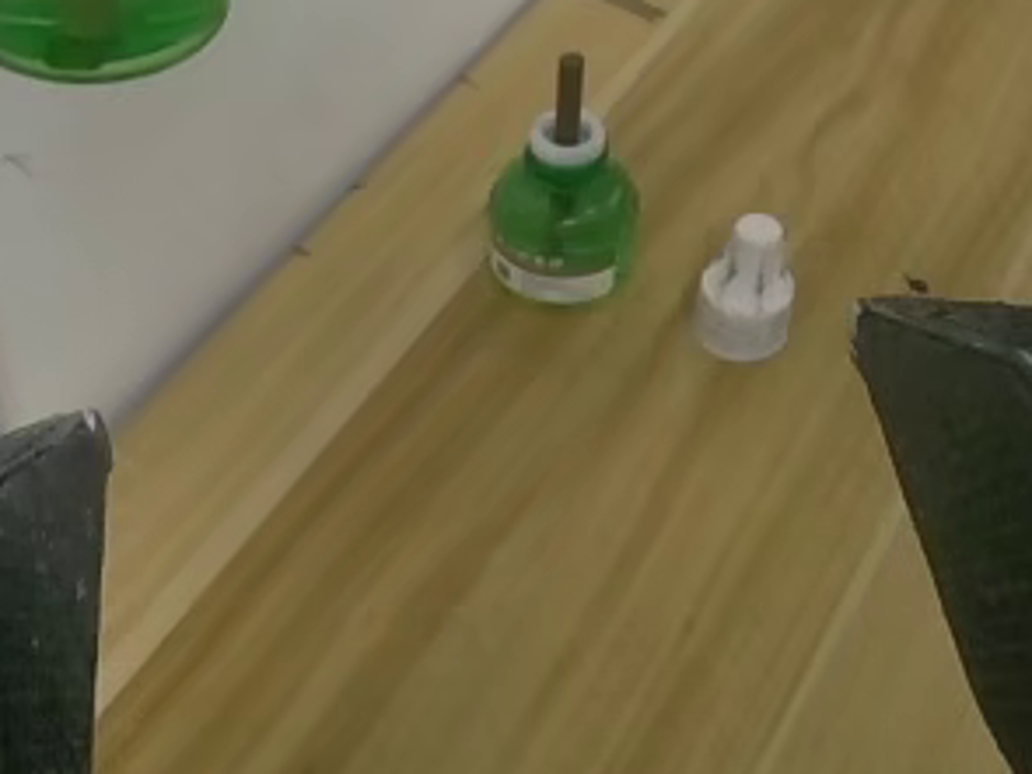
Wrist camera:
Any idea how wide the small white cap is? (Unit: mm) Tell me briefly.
That'd be about 29 mm.
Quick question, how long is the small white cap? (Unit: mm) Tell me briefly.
Around 44 mm long.
